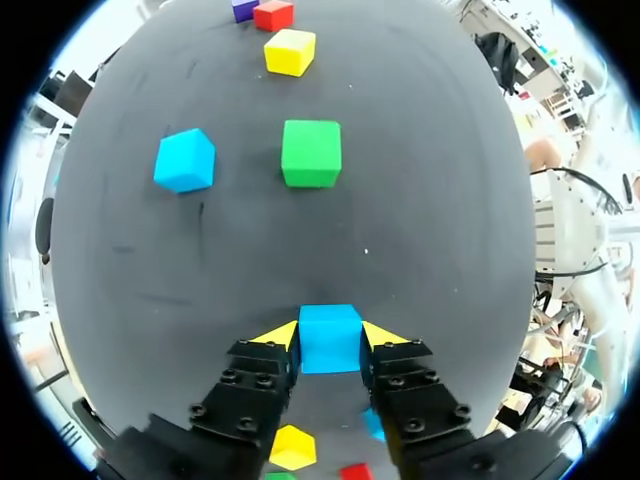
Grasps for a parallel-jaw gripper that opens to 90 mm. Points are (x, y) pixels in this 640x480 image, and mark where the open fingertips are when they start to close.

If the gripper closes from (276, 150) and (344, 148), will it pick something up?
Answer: Yes

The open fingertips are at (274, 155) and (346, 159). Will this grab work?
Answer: Yes

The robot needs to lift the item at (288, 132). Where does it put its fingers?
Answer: [[268, 161], [352, 163]]

